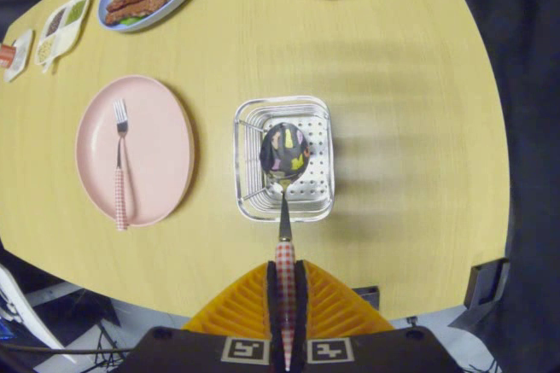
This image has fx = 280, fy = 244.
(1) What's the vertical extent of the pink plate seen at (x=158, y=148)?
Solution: 0.023 m
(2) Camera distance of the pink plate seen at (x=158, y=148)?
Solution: 0.314 m
